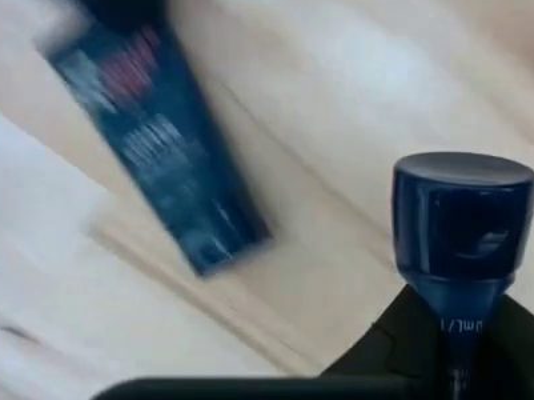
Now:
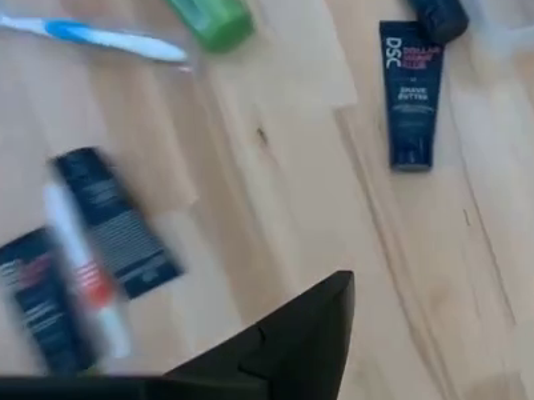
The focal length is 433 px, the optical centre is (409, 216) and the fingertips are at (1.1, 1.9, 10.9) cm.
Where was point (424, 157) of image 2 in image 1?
[242, 232]
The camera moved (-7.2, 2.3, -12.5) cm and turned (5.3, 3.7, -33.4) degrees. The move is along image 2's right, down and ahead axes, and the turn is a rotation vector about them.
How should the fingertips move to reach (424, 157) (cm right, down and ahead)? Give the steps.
Same point in image 1: (242, 232)
Lens distortion: small
With the camera's turn undone = (242, 232) rotated by (-5.3, -3.7, 33.4) degrees = (219, 166)
Parallax in x = 219 - 424 = -205 px
Pixels from centre = 219 - 409 = -190 px
Depth = (focal length * move right - pixels from centre * move ahead) / parallax = (433 * (-7.2) - (-190) * (-12.5)) / (-205) = (-3117.6 - 2375) / (-205) = -5492.6 / (-205) = 26.8 cm
Right of the camera = (x - centre x) * depth / focal length = (424 - 409) * 26.8 / 433 = 0.9 cm
Down from the camera = (y - centre y) * depth / focal length = (157 - 216) * 26.8 / 433 = -3.7 cm
Offset = (right, down, depth) - fingertips = (0.9, -3.7, 26.8) - (1.1, 1.9, 10.9) = (-0.2, -5.6, 15.9) cm
Between the fingers? no
